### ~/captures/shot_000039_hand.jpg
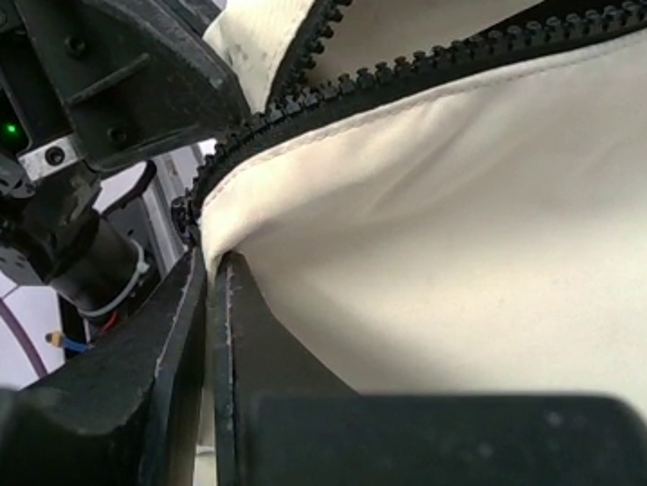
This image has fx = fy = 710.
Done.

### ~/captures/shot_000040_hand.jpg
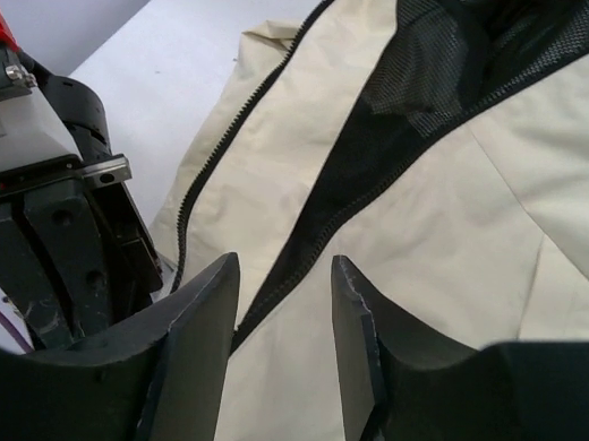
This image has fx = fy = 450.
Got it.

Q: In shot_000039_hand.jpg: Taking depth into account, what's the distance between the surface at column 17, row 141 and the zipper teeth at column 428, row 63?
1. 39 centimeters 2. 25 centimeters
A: 2
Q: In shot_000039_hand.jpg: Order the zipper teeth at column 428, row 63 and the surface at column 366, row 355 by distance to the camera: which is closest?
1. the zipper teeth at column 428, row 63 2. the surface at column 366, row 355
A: 1
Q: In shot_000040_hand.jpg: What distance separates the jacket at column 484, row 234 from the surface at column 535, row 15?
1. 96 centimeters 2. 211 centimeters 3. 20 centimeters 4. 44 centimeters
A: 3
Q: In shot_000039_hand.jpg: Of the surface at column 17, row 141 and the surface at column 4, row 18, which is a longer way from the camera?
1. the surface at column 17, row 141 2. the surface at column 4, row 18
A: 1
